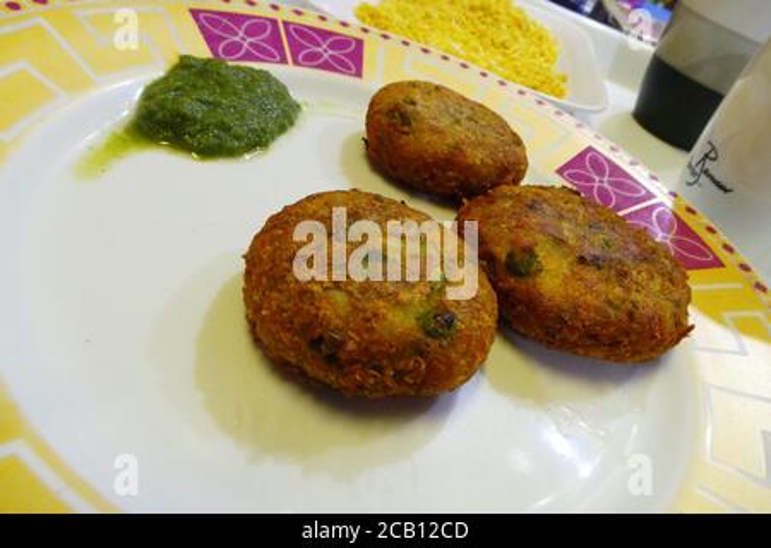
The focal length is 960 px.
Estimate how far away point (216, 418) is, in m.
0.235
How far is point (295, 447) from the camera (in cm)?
23.5
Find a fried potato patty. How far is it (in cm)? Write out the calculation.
Position in the image: (362, 310)
Edge pixels: (245, 257), (480, 363)
Apparent size = sqrt((480 - 245)^2 + (363 - 257)^2) = 258 px
Real size ≈ 6.4 cm
Depth = focal length * real size / apparent size = 960 * 6.4 / 258 = 23.8 cm
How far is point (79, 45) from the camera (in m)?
0.302
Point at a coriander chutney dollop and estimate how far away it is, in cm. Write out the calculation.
Position in the image: (215, 108)
Edge pixels: (137, 107), (298, 108)
Apparent size = sqrt((298 - 137)^2 + (108 - 107)^2) = 161 px
Real size ≈ 5.2 cm
Depth = focal length * real size / apparent size = 960 * 5.2 / 161 = 31.0 cm
